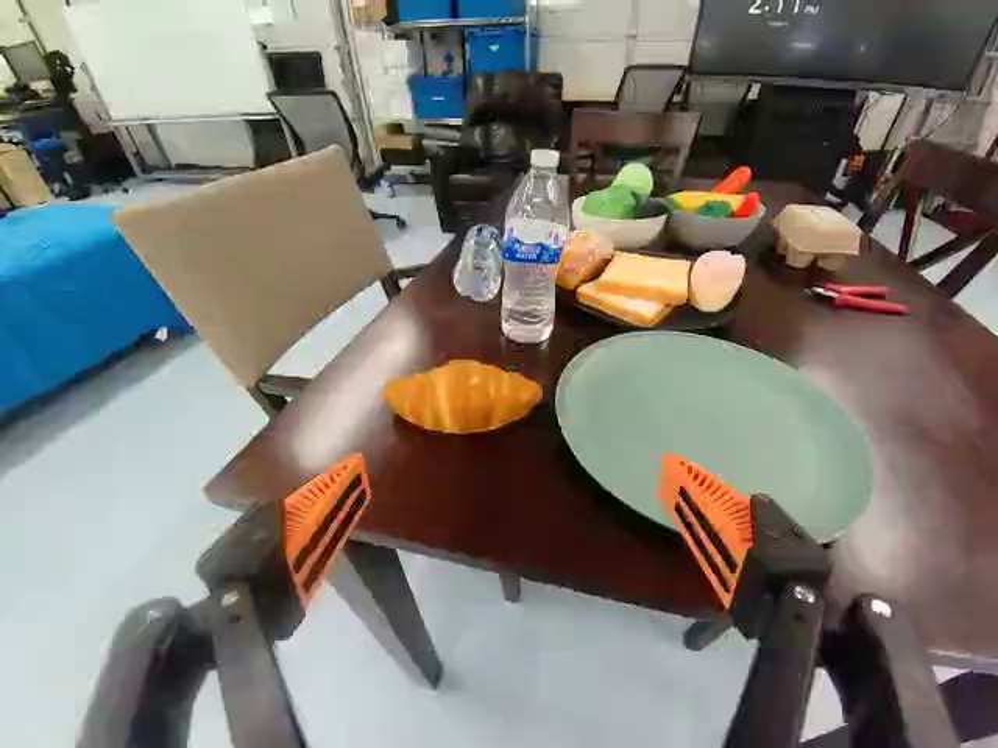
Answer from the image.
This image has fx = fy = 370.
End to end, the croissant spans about 140 millimetres.
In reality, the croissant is 64 millimetres wide.
